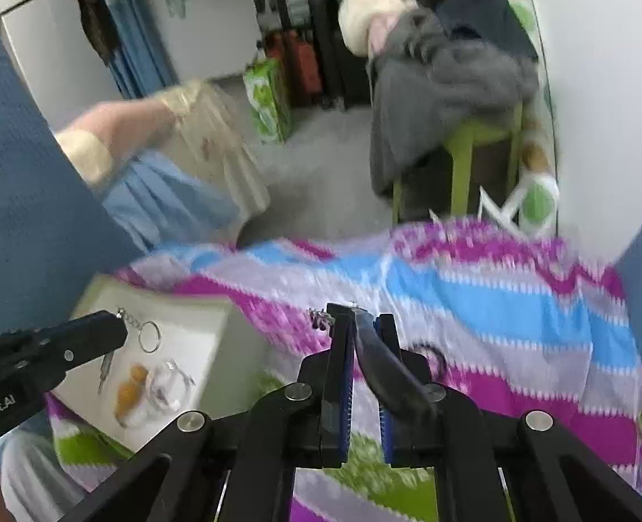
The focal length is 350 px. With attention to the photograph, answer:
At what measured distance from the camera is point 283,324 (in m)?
0.414

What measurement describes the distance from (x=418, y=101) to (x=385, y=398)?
2.108 feet

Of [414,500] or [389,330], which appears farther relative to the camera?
[414,500]

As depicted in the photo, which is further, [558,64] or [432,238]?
[558,64]

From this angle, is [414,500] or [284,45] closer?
[414,500]

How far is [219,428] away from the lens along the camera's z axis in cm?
7.4

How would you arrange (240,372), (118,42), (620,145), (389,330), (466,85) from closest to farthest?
(389,330) → (240,372) → (620,145) → (466,85) → (118,42)

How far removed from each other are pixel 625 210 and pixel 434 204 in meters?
0.608

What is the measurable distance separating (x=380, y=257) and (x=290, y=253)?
14.8 centimetres

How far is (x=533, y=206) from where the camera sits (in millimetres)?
637

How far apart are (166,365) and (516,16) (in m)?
1.048

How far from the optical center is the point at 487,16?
0.621 meters

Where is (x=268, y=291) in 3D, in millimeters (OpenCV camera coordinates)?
(-70, 40, 453)

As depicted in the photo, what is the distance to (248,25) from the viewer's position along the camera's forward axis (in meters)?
1.778

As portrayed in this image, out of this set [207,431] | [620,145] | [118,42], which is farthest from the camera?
[118,42]

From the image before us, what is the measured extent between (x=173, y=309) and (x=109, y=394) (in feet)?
0.630

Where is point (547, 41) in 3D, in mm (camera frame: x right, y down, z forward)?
(542, -531, 578)

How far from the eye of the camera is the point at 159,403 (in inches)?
15.30

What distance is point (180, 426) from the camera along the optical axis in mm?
68

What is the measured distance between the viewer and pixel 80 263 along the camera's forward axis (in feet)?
1.364

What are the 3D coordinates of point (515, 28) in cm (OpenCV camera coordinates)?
(46.6, -56.8, 60.5)

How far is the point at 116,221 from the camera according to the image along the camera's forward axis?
1.606 ft

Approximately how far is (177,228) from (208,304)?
35.0cm
